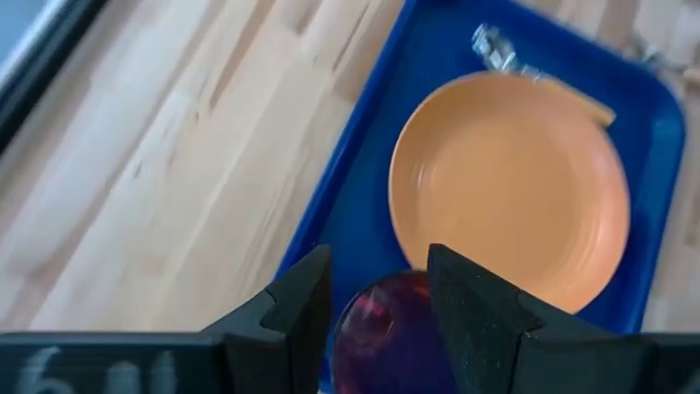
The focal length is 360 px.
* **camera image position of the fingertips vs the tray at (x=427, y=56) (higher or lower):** lower
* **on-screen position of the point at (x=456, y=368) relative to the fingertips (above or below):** below
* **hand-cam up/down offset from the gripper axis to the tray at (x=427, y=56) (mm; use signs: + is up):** 72
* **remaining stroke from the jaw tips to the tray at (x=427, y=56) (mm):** 331
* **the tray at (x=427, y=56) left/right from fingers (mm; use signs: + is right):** 72
